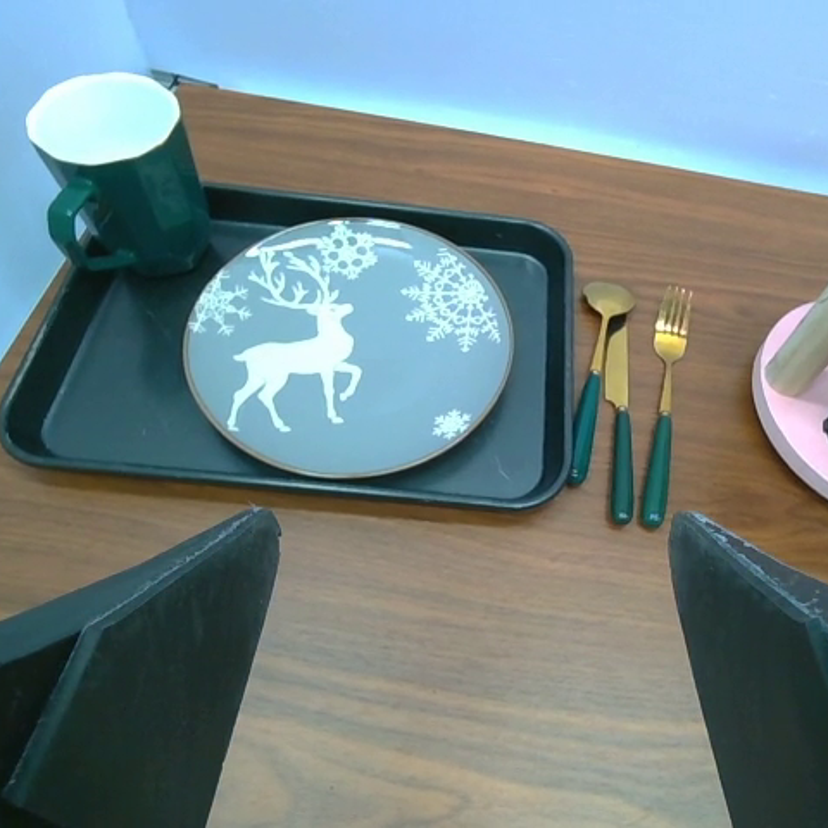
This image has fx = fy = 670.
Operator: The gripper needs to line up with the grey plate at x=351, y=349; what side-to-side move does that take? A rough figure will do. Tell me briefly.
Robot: 10 centimetres left, roughly.
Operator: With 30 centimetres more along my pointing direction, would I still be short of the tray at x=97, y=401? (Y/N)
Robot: N
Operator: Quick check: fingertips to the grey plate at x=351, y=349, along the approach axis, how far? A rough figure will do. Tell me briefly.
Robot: 26 centimetres along the approach axis.
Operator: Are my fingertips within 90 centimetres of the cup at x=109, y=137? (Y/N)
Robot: Y
